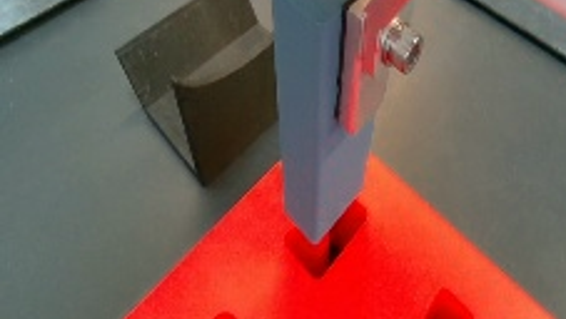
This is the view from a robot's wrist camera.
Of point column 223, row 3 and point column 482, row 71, point column 223, row 3 is higher.
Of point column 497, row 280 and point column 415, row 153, point column 497, row 280 is higher.
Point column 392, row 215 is 49mm above the table.
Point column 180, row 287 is 49mm above the table.
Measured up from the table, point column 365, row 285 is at 50mm.
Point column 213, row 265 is 50mm above the table.
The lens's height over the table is 225mm.
